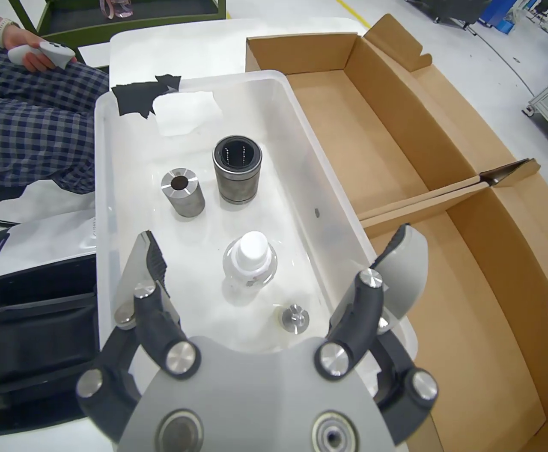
**Question:** What's the spatial distance between the spot at pixel (183,151) and the small metal fitting at pixel (293,316)?
**Answer:** 10 in

**Question:** The small metal fitting at pixel (293,316) and the small white-capped bottle at pixel (250,262): which is further from the camera?
**Answer:** the small metal fitting

**Question:** Estimate how far from the lens the dark linear bearing at pixel (236,169) is.
**Answer:** 8 in

**Question:** Between the spot at pixel (192,232) and the spot at pixel (183,151), what's closest to the camera?
**Answer:** the spot at pixel (192,232)

**Question:** As seen in the photo, which lies farther from the camera: the grey metal cylinder at pixel (182,192) or the spot at pixel (60,85)?
**Answer:** the spot at pixel (60,85)

**Question:** How far would I have to move to get from the grey metal cylinder at pixel (182,192) to the spot at pixel (426,23) in a straight line?
**Answer:** 140 in

**Question:** From the small white-capped bottle at pixel (250,262), how far is the spot at pixel (192,232)?
**Answer:** 6 in

**Question:** Which of the spot at pixel (426,23) and the spot at pixel (141,184) is at the greater distance from the camera?
**Answer:** the spot at pixel (426,23)

